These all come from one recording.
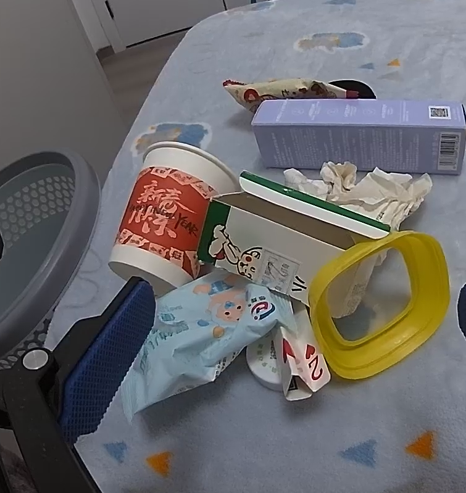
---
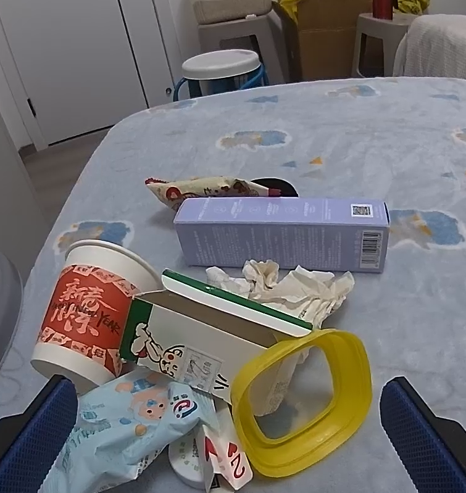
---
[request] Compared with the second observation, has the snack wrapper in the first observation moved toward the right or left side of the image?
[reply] Right
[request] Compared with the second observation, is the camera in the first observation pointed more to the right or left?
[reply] Left
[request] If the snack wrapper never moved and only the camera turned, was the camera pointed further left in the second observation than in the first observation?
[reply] No
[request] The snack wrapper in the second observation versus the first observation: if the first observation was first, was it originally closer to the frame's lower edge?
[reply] No
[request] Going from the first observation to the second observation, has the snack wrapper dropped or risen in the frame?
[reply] Dropped
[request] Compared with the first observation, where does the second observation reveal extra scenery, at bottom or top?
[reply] Top
